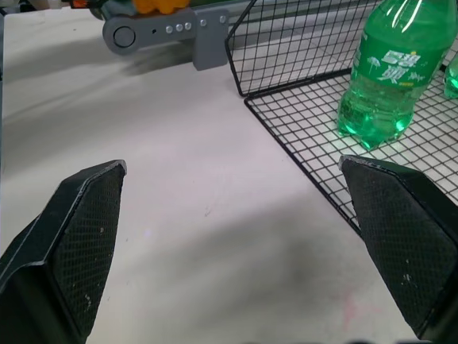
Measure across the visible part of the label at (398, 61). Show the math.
True span ~ 2.8 cm
Endpoints: (393, 86), (401, 48)
Apparent span = sqrt((401 - 393)**2 + (86 - 48)**2) = 39 px
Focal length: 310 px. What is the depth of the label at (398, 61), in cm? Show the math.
Distance from the camera = focal length * true span / apparent span = 310 * 2.8 / 39 = 22.3 cm
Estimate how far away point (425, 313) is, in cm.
6.5
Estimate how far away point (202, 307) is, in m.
0.182
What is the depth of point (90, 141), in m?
0.280
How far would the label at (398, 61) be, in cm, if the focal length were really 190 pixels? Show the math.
Distance from the camera = focal length * true span / apparent span = 190 * 2.8 / 39 = 13.6 cm
